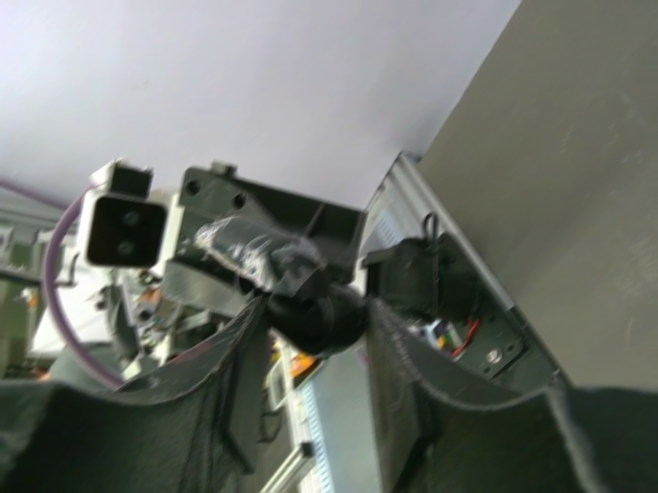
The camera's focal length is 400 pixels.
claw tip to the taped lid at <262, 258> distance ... 3.3 cm
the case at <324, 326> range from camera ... 12.9 cm
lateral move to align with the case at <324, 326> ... Right by 0.2 cm
